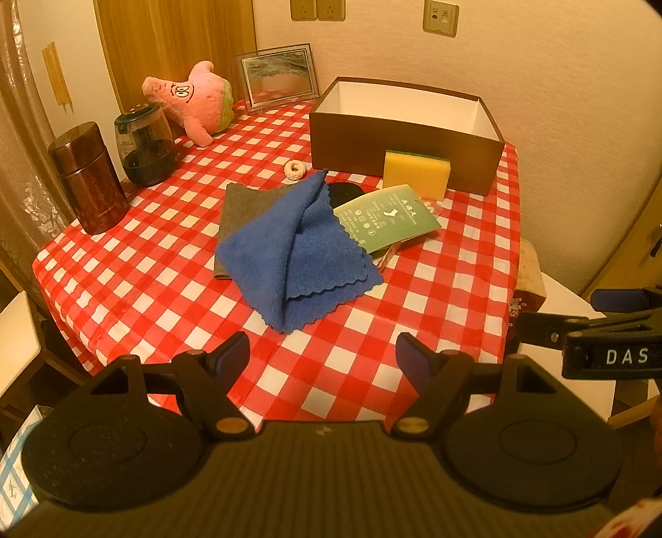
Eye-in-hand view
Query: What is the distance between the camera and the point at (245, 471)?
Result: around 46 millimeters
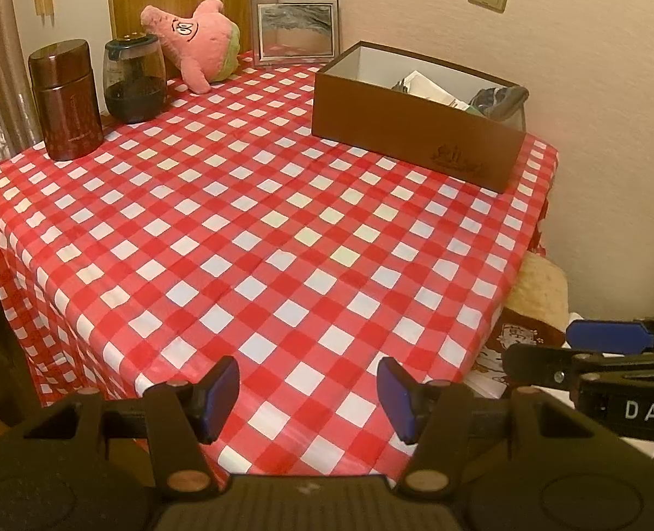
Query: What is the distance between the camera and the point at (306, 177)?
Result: around 593 millimeters
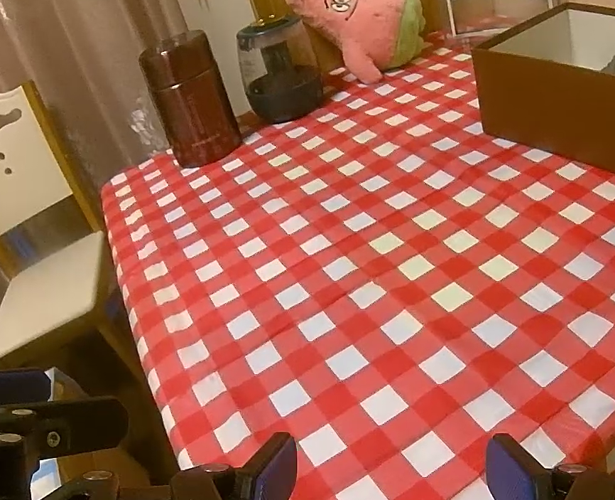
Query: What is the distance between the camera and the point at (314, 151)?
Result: around 736 millimeters
